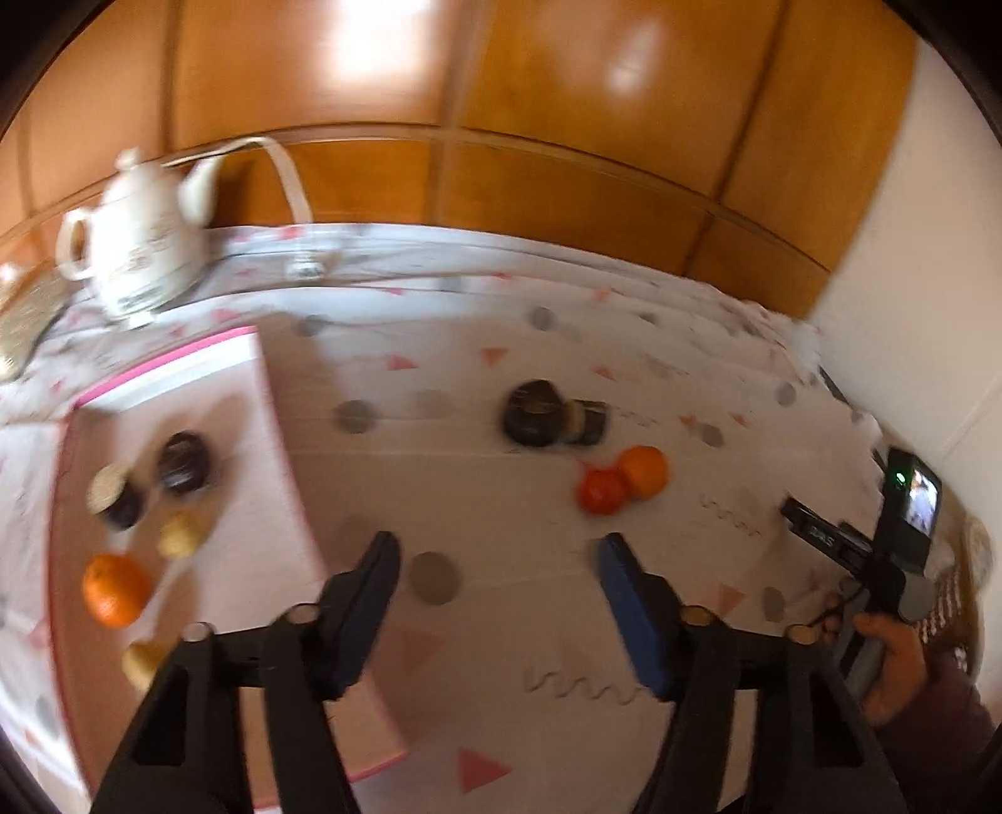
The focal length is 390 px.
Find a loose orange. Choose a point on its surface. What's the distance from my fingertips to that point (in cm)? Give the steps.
Where the fingertips would meet: pixel (497, 535), depth ≈ 13.1 cm
Loose orange: pixel (642, 470), depth ≈ 23.9 cm
Forward = object depth - fingertip depth = 23.9 - 13.1 = 10.8 cm
Right of the fingertips ≈ 9.5 cm
Down from the fingertips ≈ -1.2 cm
Straight-line distance = sqrt(forward^2 + right^2 + down^2) = sqrt(10.8^2 + 9.5^2 + (-1.2)^2) = 14.4 cm
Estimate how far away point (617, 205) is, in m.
0.430
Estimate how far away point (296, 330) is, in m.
0.288
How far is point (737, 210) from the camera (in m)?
0.428
